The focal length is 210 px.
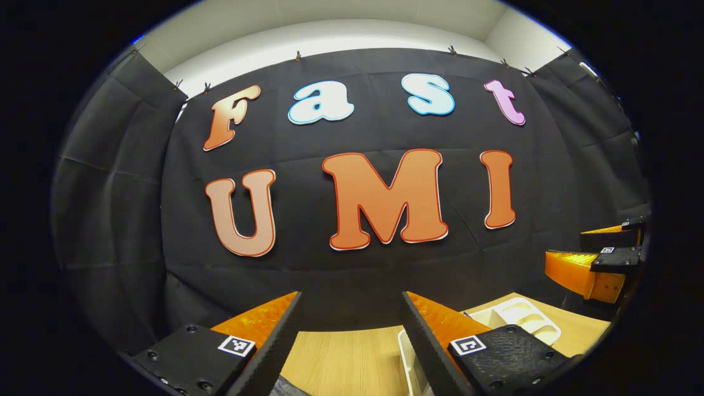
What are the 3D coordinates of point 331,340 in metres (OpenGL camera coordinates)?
(-0.073, -0.587, -0.561)

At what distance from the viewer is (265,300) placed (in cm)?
61.4

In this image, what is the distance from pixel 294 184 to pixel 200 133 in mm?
579

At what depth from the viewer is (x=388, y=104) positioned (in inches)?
24.94

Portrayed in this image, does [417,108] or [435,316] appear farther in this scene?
[417,108]

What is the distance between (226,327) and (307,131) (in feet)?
2.17

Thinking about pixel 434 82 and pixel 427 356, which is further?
pixel 434 82

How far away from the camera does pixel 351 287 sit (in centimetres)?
60.9

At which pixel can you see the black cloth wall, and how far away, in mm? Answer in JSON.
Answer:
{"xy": [356, 277], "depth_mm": 607}

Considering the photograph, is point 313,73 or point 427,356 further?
point 313,73

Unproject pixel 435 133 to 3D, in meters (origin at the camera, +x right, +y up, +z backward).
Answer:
(0.277, 0.248, -0.602)

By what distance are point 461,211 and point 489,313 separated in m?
0.37

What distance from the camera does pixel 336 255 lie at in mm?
603

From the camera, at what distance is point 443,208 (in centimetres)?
59.5

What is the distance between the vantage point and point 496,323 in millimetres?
309

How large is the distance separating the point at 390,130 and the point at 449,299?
716 mm

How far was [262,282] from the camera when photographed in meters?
0.62

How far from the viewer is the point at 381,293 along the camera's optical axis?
61.1 cm

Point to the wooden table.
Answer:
(356, 365)
